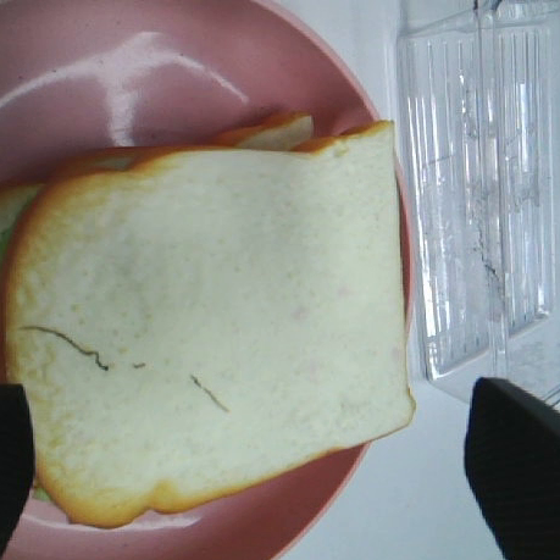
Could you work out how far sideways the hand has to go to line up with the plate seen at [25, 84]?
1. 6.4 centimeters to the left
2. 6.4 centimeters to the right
1
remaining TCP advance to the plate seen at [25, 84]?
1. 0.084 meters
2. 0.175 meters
1
